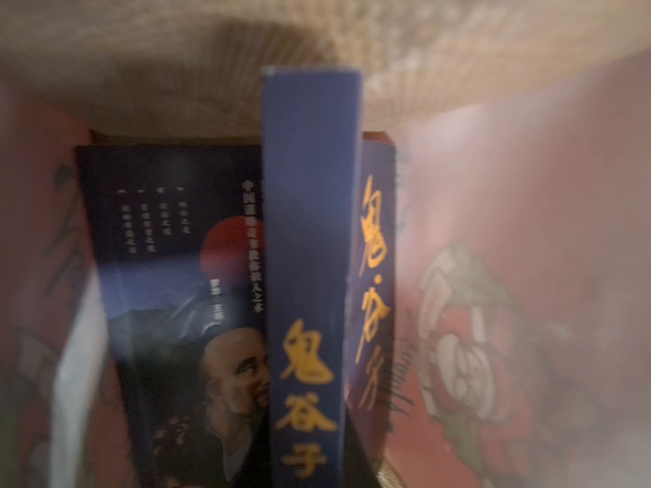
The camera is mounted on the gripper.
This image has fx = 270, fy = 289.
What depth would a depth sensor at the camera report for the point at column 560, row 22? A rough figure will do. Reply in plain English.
About 51 millimetres from the camera.

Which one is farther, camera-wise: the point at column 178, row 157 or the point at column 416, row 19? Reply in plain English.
The farther one is the point at column 178, row 157.

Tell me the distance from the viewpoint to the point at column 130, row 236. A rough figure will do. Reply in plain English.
Estimated at 105 millimetres.

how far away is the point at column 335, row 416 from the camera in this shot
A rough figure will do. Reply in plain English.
57 millimetres.

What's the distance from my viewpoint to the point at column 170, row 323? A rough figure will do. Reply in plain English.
About 117 millimetres from the camera.

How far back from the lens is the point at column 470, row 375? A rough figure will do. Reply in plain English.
Depth: 121 millimetres.

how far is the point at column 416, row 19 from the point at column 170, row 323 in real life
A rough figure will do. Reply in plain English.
Straight line: 129 millimetres.

